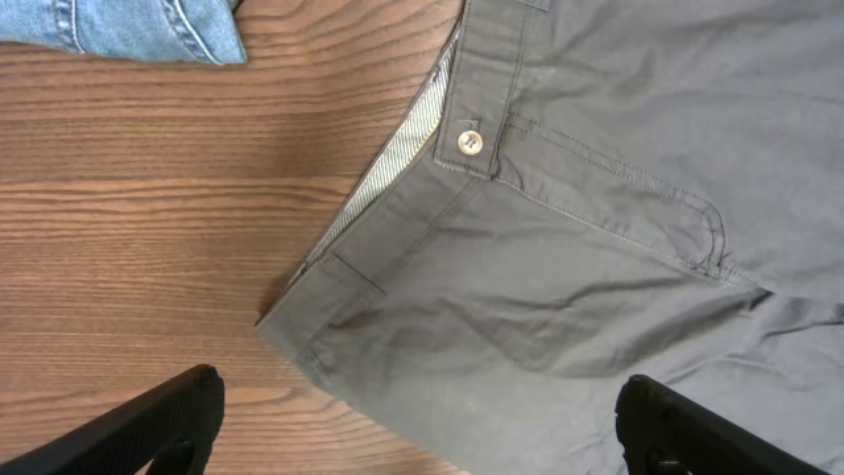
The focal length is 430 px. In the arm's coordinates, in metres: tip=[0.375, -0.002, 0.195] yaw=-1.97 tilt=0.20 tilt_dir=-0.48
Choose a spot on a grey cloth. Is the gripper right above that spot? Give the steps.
Grey cloth: pixel (599, 252)
Spot straight below the gripper: (417, 210)
Offset right in the image ≈ 0.129 m
Offset up in the image ≈ -0.029 m
Image right, in the arm's axes = (cos(yaw), sin(yaw)) = (cos(-1.97), sin(-1.97)) = (-0.389, -0.921)
Image up, in the arm's axes = (-sin(yaw), cos(yaw)) = (0.921, -0.389)
Move = offset right × image right + offset up × image up = 0.129 × (-0.389, -0.921) + (-0.029) × (0.921, -0.389) = (-0.077, -0.108) m
Goal = tip + move = (0.375, -0.002) + (-0.077, -0.108) = (0.298, -0.110) m
Distance to move = √((-0.077)² + (-0.108)²) = 0.133 m
Lined up (within 0.02 m)? 0.133 ≥ 0.02, so no
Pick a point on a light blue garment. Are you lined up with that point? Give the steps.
Light blue garment: pixel (148, 31)
Spot straight below the gripper: (417, 210)
Offset right in the image ≈ -0.146 m
Offset up in the image ≈ 0.106 m
Image right, in the arm's axes = (cos(yaw), sin(yaw)) = (cos(-1.97), sin(-1.97)) = (-0.389, -0.921)
Image up, in the arm's axes = (-sin(yaw), cos(yaw)) = (0.921, -0.389)
Move = offset right × image right + offset up × image up = -0.146 × (-0.389, -0.921) + 0.106 × (0.921, -0.389) = (0.154, 0.093) m
Goal = tip + move = (0.375, -0.002) + (0.154, 0.093) = (0.529, 0.091) m
Distance to move = √(0.154² + 0.093²) = 0.180 m
Lined up (within 0.02 m)? 0.180 ≥ 0.02, so no
